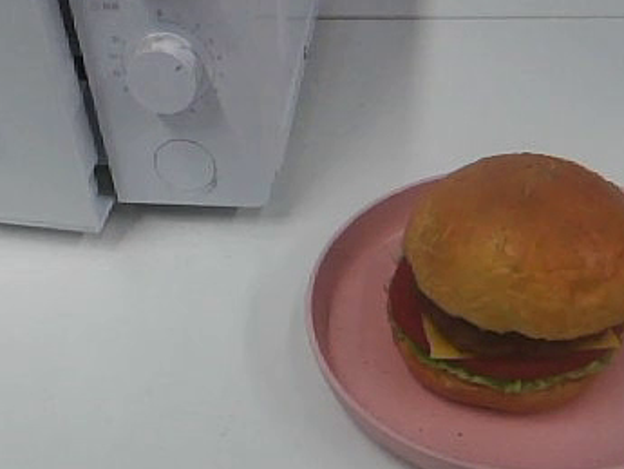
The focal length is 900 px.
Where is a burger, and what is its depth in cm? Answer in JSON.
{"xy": [523, 277], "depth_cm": 36.5}
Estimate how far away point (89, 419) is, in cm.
45.2
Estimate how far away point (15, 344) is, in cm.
48.9
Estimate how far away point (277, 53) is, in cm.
50.0
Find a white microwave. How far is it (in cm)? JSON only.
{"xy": [33, 87], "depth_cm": 47.6}
